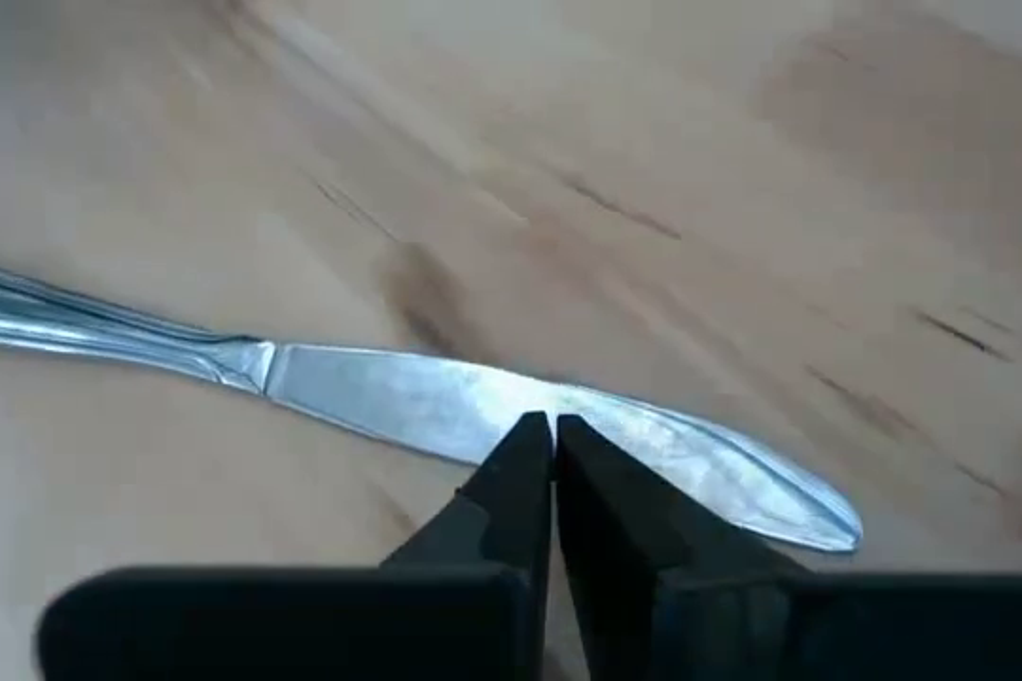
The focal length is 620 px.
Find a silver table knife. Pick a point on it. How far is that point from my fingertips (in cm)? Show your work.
Where the fingertips would meet: at (556, 441), depth ≈ 10.9 cm
Silver table knife: at (438, 405), depth ≈ 11.1 cm
Forward = object depth − fingertip depth = 11.1 − 10.9 = 0.2 cm
Right of the fingertips ≈ -2.1 cm
Down from the fingertips ≈ -0.6 cm
Straight-line distance = √(forward² + right² + down²) = √(0.2² + (-2.1)² + (-0.6)²) = 2.2 cm
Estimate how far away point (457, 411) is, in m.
0.11
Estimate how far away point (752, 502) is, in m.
0.10
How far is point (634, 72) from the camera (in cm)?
13.7
